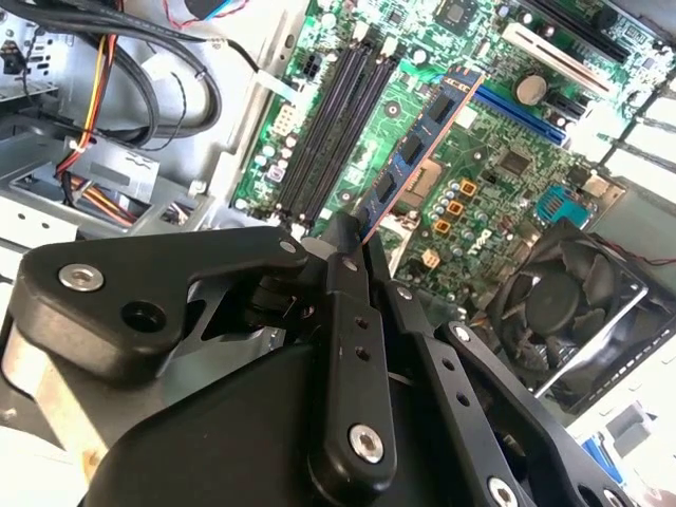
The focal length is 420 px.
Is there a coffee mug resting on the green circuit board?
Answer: No, there is no coffee mug on the green circuit board.
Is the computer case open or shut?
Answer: Open
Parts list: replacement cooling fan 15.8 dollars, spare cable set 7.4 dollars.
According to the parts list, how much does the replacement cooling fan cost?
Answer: The replacement cooling fan costs 15.8 dollars.
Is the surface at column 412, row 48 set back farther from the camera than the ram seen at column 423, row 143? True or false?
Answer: True
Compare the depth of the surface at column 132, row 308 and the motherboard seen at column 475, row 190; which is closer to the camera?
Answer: The surface at column 132, row 308
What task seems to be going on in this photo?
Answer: Working on computer hardware
